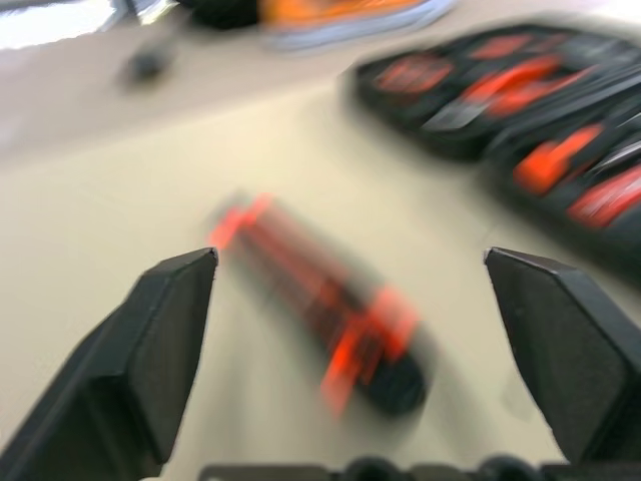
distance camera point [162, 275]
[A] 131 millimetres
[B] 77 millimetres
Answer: B
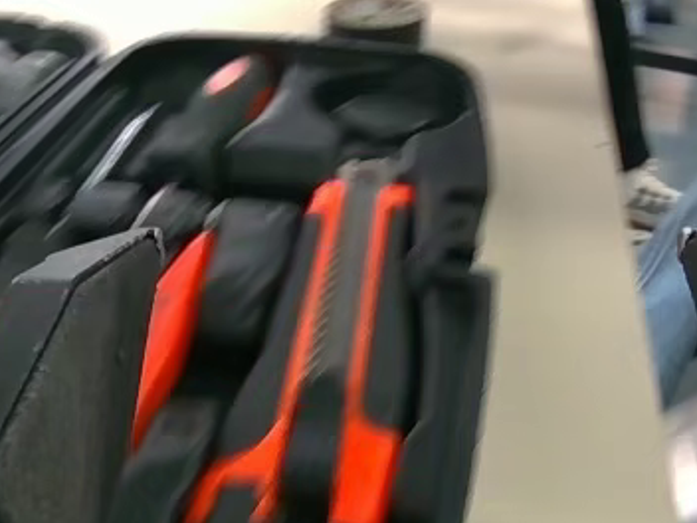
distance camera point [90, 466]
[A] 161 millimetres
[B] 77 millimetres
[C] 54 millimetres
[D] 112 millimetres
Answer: B
